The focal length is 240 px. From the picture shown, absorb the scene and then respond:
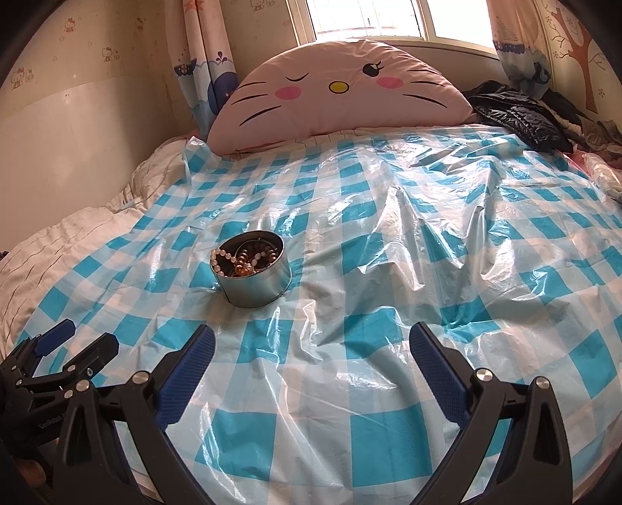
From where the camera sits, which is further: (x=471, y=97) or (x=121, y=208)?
(x=471, y=97)

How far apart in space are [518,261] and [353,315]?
20.6cm

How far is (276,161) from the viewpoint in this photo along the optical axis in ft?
2.52

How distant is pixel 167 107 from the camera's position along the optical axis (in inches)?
37.16

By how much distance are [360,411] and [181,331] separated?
8.74 inches

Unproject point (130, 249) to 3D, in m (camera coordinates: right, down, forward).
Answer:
(-0.395, -0.025, 0.410)

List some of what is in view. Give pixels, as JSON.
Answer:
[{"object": "pearly strand", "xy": [223, 258]}]

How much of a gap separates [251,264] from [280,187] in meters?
0.32

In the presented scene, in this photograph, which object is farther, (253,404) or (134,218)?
(134,218)

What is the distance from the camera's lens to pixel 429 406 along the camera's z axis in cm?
12.8

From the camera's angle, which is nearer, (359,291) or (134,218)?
(359,291)

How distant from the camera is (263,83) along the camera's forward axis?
2.445 feet

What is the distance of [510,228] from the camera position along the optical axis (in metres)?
0.25

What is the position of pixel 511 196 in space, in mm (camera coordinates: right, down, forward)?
(363, -118, 312)

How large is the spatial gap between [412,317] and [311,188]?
1.246ft

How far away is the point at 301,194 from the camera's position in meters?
0.50

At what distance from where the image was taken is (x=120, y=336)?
24.2 centimetres

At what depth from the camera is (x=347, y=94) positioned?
2.357 feet
